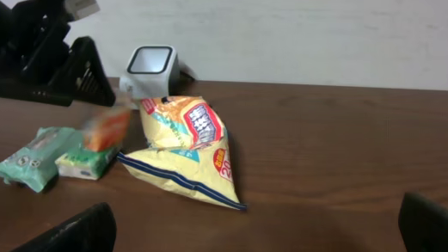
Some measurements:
How far does the chip bag located at 183,164 lie from the point of view of this shot? A rough figure will do.
Answer:
Roughly 11 inches
What distance is the small teal pack located at 28,167 from the camera at? A rough figure will do.
Answer:
Roughly 13 inches
How far should the hand move laterally to line up with the chip bag located at 183,164? A rough figure will do.
Answer:
Left 3 inches
How far left/right must the TCP travel to sit in line with the small teal pack located at 28,167? A rough figure will do.
Answer:
Left 10 inches
